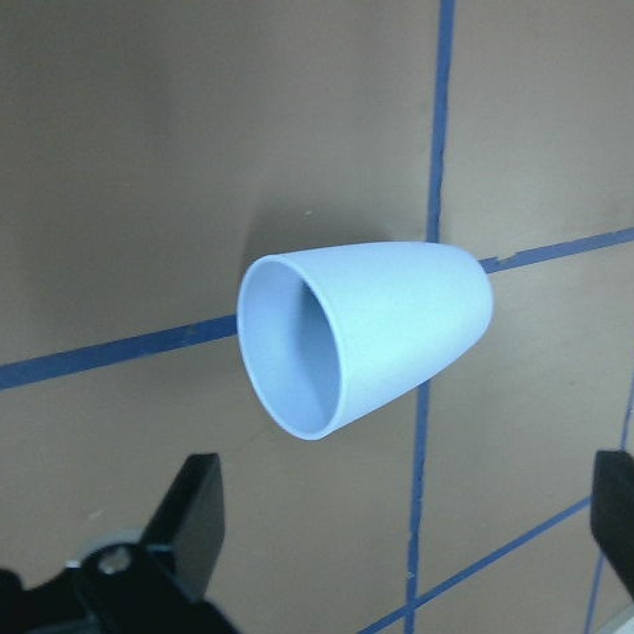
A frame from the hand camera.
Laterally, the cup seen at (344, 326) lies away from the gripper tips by 0.8 inches to the left.
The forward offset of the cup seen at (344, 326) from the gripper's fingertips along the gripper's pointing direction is 3.0 inches.
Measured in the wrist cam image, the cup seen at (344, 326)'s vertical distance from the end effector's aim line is 0.7 inches up.
